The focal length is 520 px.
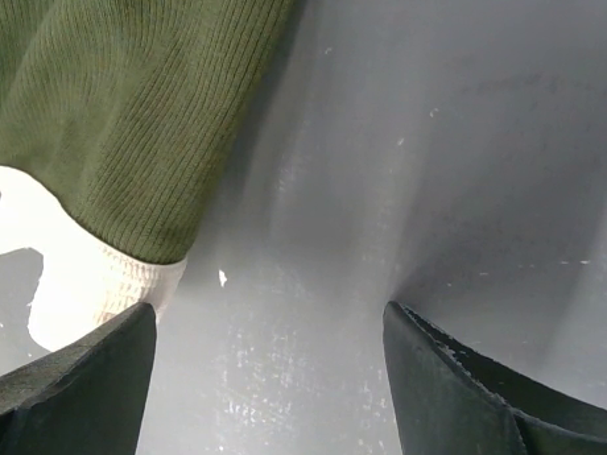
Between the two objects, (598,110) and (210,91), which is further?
(210,91)

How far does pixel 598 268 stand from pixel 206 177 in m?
0.099

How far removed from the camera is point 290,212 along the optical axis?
15.3 centimetres

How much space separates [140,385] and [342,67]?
0.094 metres

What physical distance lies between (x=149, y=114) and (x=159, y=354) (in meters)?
0.112

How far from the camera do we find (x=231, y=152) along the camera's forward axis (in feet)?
0.502

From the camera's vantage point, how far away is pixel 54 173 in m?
0.165

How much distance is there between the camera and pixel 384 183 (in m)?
0.136

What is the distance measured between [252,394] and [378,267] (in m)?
0.081

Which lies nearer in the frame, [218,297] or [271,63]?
[271,63]

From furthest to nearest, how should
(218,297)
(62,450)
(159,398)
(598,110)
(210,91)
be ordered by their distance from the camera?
1. (159,398)
2. (218,297)
3. (210,91)
4. (598,110)
5. (62,450)

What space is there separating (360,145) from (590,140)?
0.169 feet

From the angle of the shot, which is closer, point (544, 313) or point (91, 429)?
point (91, 429)

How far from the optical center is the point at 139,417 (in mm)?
127

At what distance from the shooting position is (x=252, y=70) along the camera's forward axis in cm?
12.7

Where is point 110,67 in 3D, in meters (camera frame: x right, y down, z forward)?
(-0.053, -0.043, 0.139)

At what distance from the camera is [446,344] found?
11.0 cm

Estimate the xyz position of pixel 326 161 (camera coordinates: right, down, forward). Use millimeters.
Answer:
(6, -18, 141)

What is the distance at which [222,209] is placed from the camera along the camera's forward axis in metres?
0.163

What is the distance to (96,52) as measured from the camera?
0.455ft

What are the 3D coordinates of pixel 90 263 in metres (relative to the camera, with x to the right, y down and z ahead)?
(-0.061, 0.010, 0.144)

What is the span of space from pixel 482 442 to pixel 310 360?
9.9 cm

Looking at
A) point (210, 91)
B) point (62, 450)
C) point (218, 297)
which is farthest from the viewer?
point (218, 297)
